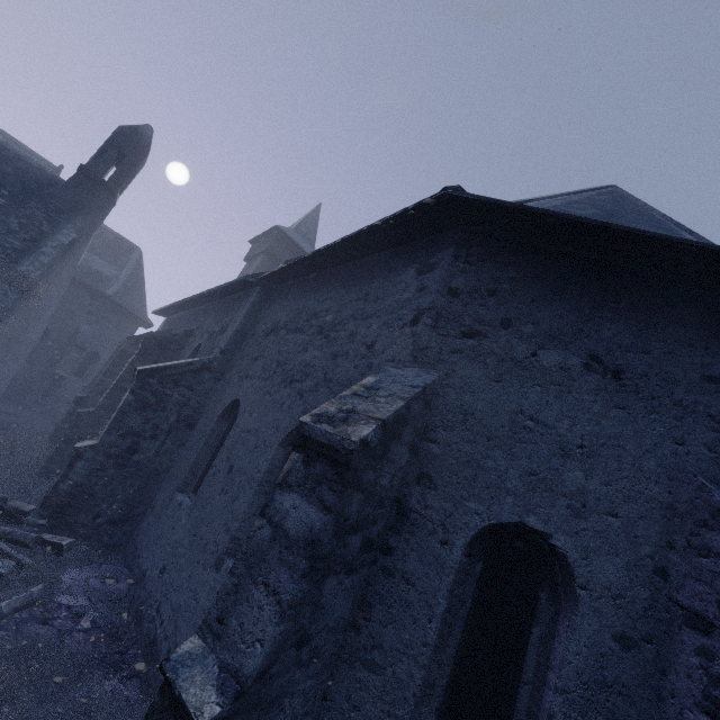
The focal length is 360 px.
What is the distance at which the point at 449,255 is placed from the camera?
4758mm

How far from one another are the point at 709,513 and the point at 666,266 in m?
2.63

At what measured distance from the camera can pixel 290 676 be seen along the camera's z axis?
8.94 feet

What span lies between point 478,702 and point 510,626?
661mm

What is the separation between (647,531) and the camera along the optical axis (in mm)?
3334

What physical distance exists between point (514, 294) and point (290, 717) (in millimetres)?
4624

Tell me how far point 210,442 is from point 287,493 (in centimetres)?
529

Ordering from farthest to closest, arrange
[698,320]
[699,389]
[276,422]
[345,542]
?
1. [276,422]
2. [698,320]
3. [699,389]
4. [345,542]

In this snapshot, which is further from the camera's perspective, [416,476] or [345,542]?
[416,476]

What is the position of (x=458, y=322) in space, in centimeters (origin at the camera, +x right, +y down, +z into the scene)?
(119, -46, 437)

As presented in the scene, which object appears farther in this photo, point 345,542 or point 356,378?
point 356,378

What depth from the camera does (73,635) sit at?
512 centimetres

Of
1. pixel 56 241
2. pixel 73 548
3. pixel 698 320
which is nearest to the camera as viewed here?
pixel 698 320

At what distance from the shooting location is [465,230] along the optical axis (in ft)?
15.8

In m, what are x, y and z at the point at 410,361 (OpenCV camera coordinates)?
(0.59, 0.02, 4.27)

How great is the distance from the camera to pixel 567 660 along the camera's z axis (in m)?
3.08

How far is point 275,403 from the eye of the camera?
6.13 m

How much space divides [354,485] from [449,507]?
126 cm

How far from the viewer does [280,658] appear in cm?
259

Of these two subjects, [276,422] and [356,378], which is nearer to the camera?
[356,378]

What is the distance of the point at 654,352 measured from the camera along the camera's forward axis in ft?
12.8

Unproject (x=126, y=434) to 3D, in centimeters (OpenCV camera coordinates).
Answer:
(-494, 158, 762)

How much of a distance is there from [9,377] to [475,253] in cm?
2213
